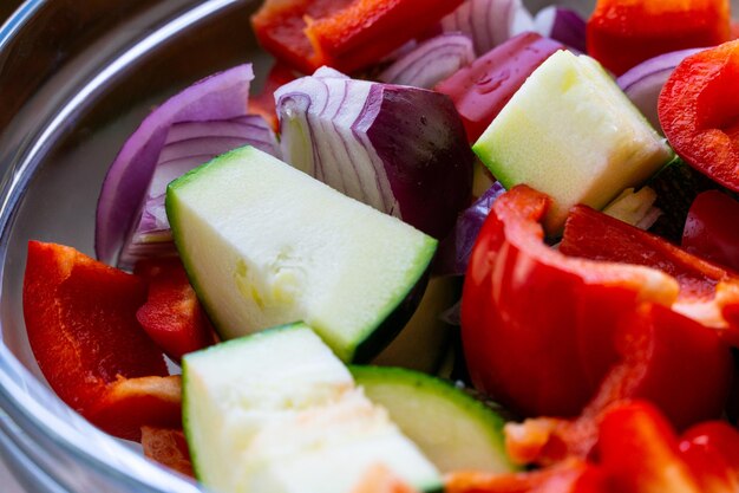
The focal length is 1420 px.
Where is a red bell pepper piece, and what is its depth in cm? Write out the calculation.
Location: (575, 325)
Endpoints: (469, 273), (724, 394)
Size in the image = sqrt((724 - 469)^2 + (394 - 273)^2) = 282 px
Actual size ≈ 4.0 cm
Depth = focal length * actual size / size in the image = 1420 * 4.0 / 282 = 20.1 cm
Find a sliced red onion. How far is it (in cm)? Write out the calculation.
Location: (149, 147)
Endpoints: (95, 241), (246, 64)
Size in the image = sqrt((246 - 95)^2 + (241 - 64)^2) = 233 px
Actual size ≈ 4.3 cm
Depth = focal length * actual size / size in the image = 1420 * 4.3 / 233 = 26.2 cm
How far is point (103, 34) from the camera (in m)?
0.29
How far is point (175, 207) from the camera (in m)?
0.23
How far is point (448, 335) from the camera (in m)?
0.23
